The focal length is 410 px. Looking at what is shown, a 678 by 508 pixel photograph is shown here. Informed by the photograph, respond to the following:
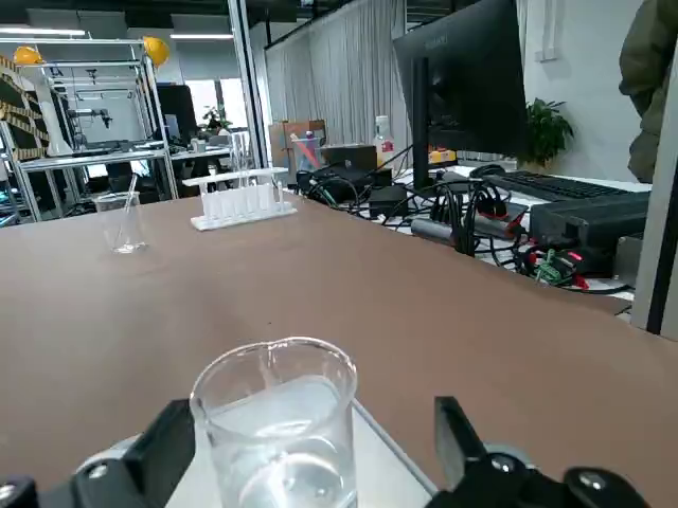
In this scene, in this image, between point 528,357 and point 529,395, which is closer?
point 529,395

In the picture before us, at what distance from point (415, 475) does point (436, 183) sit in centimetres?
90.4

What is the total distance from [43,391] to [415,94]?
0.992 m

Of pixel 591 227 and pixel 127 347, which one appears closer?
pixel 127 347

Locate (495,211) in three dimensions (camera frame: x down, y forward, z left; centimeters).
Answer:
(-7.4, 67.5, -25.5)

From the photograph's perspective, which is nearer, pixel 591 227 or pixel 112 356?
pixel 112 356

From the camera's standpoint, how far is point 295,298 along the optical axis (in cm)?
47.7

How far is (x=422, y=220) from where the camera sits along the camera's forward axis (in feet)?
2.270

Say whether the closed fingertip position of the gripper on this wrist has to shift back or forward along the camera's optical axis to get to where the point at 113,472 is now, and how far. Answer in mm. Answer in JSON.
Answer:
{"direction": "back", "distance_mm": 61}

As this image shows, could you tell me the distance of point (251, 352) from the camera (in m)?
0.171

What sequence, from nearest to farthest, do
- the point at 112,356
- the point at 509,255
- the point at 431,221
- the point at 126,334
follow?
the point at 112,356 < the point at 126,334 < the point at 509,255 < the point at 431,221

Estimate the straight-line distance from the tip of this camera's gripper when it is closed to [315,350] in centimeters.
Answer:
2.5

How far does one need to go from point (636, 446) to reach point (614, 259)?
0.301m

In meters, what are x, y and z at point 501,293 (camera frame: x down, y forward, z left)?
(0.041, 0.445, -0.175)

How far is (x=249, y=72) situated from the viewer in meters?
1.216

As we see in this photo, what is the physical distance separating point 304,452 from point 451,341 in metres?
0.249

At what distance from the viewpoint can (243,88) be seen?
123.4 cm

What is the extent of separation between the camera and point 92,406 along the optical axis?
31.6 centimetres

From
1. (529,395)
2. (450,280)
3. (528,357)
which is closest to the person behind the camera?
(529,395)

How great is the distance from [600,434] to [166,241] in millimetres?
736

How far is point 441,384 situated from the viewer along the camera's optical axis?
1.008 ft

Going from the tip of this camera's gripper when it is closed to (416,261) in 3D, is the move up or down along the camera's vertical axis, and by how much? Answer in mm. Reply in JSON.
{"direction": "up", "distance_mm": 46}

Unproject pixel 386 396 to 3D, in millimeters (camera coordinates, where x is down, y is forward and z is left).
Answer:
(103, 300, -33)

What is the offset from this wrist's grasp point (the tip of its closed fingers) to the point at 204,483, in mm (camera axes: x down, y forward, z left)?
(53, 37, 56)

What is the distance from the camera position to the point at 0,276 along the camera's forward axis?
25.84 inches

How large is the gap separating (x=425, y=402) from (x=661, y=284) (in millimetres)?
215

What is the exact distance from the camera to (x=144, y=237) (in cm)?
76.6
